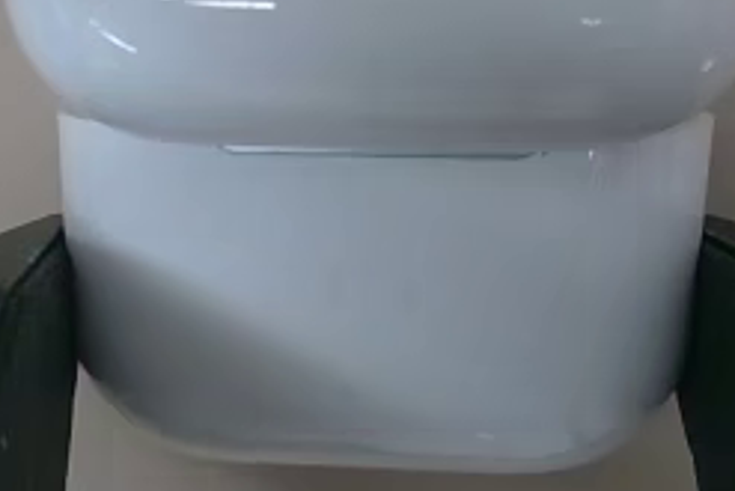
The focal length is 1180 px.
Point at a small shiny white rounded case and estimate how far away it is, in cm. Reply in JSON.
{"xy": [385, 78], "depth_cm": 7.3}
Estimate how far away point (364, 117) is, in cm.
7.5
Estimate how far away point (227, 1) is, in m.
0.073
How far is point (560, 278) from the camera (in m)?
0.082
